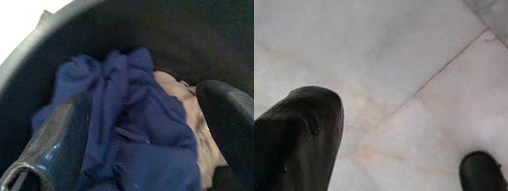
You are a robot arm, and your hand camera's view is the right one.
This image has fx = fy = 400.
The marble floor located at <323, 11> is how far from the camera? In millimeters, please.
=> around 701 millimeters
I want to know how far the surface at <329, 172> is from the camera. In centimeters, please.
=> around 10.1 centimeters
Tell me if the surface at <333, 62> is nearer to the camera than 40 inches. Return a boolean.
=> true
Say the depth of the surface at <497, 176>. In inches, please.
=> around 24.4 inches
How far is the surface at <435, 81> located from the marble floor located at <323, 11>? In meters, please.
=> around 0.223 meters
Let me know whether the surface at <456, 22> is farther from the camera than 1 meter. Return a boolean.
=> false
